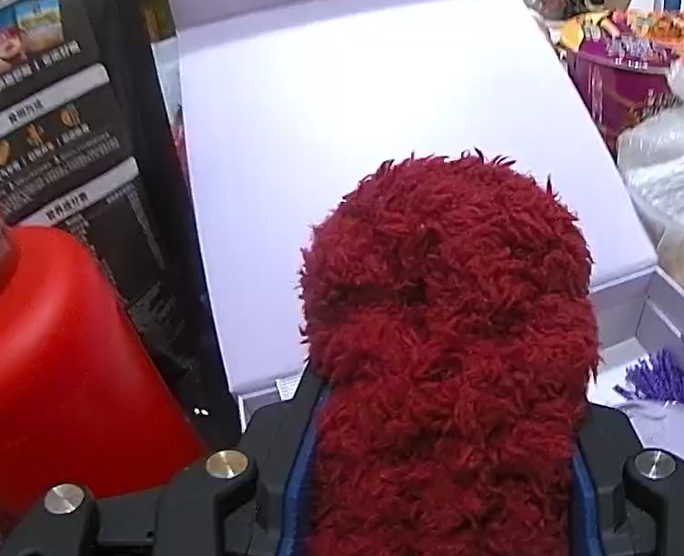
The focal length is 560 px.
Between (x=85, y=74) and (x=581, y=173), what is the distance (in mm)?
255

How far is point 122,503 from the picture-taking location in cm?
8.1

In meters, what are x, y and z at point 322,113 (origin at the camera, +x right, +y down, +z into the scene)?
(-0.012, -0.087, 0.289)

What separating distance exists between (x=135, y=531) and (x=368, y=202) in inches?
2.83

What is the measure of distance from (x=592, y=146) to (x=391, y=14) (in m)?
0.145

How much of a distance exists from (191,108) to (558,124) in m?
0.205

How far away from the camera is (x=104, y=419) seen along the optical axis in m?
0.185

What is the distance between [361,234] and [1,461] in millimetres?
152

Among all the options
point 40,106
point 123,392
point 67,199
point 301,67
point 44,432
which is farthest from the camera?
point 301,67

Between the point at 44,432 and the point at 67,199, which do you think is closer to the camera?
the point at 44,432

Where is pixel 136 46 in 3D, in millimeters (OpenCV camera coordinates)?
(-102, -106, 238)

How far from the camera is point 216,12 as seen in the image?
309 millimetres

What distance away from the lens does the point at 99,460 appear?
18.6 cm

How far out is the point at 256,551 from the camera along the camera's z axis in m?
0.072

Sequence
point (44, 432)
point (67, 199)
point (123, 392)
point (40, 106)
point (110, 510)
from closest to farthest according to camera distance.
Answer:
1. point (110, 510)
2. point (44, 432)
3. point (123, 392)
4. point (40, 106)
5. point (67, 199)

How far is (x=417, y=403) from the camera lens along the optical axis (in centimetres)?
8.5

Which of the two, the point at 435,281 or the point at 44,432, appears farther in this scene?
the point at 44,432

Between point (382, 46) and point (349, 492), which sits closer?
point (349, 492)

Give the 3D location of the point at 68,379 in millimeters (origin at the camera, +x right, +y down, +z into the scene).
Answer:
(-91, 35, 168)

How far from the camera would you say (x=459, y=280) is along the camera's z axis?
0.092m

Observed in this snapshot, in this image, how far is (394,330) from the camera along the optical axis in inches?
3.69

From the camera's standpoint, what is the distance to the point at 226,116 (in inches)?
11.40

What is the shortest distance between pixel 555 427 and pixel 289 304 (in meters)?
0.183
